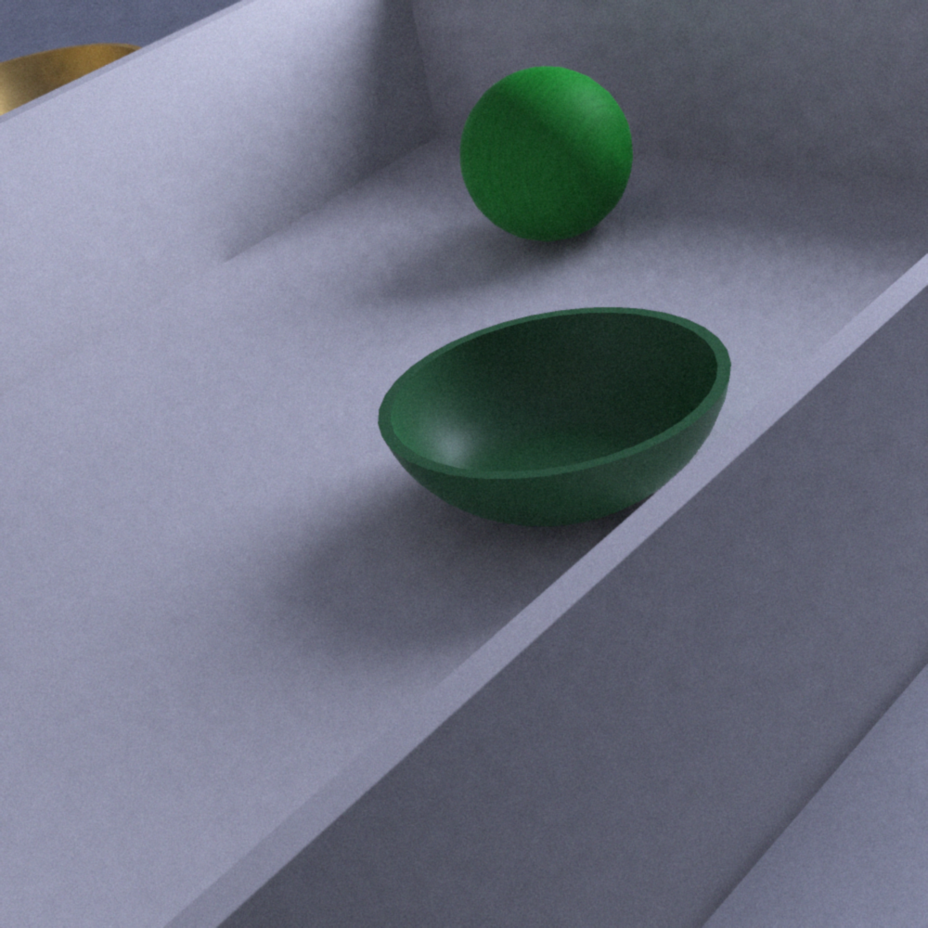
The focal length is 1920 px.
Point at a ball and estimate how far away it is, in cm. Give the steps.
Location: (546, 153)
Endpoints: (484, 215), (607, 91)
Span in the image = √((607 - 484)² + (215 - 91)²) = 175 px
Real span ≈ 5.0 cm
Depth = focal length × real span / span in the image = 1920 × 5.0 / 175 = 54.9 cm
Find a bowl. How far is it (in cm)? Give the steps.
Location: (558, 413)
Endpoints: (388, 448), (727, 389)
Span in the image = √((727 - 388)² + (448 - 389)²) = 344 px
Real span ≈ 7.5 cm
Depth = focal length × real span / span in the image = 1920 × 7.5 / 344 = 41.9 cm
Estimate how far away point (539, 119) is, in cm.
54.1
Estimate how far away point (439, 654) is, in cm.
39.4
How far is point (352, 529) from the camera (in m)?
0.45
